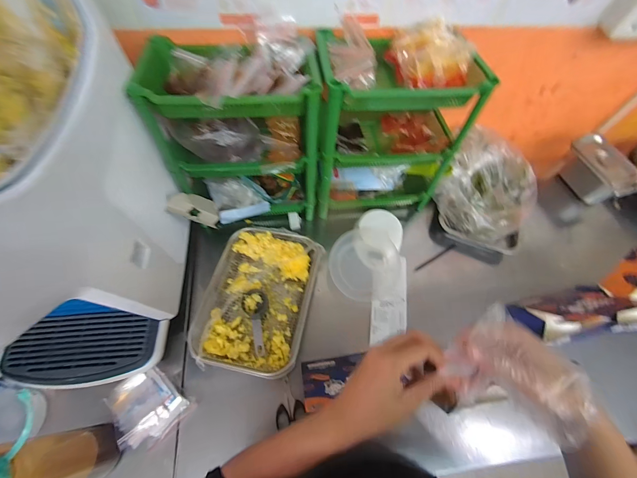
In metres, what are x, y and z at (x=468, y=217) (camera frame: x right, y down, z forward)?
(0.363, -0.053, 0.664)

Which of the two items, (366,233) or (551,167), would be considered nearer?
(366,233)

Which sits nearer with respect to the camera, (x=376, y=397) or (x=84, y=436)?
(x=376, y=397)

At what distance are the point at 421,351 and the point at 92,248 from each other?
0.39 meters

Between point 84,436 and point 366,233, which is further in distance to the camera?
point 366,233

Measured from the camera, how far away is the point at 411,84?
0.50 meters

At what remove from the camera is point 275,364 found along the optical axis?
0.52 m

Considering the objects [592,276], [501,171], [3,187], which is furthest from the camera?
[592,276]

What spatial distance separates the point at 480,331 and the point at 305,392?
0.32m

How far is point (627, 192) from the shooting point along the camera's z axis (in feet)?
2.25

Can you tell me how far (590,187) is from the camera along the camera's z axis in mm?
757

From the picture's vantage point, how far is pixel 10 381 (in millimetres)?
465

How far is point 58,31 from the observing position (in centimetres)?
29.6

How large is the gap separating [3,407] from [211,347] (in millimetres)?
316

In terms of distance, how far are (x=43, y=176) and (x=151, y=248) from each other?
20.5 centimetres

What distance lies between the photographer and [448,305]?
2.240 ft

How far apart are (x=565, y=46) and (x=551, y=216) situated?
48.2 cm

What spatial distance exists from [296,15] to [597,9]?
596 millimetres

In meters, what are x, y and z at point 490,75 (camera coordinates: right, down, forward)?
(0.299, -0.284, 0.476)

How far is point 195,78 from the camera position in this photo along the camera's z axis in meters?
0.48

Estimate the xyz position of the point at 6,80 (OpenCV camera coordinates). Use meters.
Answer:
(-0.268, -0.136, 0.236)

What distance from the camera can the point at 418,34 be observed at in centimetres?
51.7

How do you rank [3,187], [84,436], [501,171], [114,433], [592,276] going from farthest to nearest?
[592,276] → [501,171] → [114,433] → [84,436] → [3,187]
